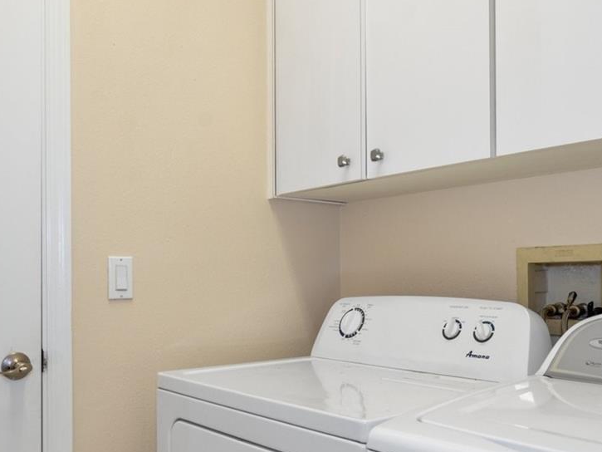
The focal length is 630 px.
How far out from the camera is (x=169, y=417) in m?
1.51

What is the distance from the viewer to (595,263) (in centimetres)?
157

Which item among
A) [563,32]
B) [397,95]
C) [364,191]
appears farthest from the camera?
[364,191]

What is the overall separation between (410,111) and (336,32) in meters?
0.38

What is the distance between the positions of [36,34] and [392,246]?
1185mm

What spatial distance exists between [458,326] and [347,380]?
0.31 metres

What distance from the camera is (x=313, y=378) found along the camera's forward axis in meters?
1.51

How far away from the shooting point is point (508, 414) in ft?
3.33

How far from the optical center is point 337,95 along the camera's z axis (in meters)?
1.78

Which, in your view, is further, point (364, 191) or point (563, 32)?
point (364, 191)

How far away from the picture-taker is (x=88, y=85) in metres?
1.70

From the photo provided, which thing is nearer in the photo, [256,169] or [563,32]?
[563,32]

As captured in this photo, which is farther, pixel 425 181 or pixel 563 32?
pixel 425 181

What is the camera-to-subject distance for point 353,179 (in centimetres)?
174

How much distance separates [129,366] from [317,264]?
75 cm

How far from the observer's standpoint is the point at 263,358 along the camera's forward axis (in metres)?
2.00

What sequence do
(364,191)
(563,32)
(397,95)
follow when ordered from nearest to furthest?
(563,32) < (397,95) < (364,191)

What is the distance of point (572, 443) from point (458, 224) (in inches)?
42.7

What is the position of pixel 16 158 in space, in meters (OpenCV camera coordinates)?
(-0.69, -0.16, 1.56)

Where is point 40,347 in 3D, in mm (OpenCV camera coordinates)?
(-651, 307, 1557)

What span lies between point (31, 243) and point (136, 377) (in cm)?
46

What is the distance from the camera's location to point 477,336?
1498mm

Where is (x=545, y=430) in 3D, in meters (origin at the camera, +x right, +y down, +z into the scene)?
(0.36, 0.30, 0.91)
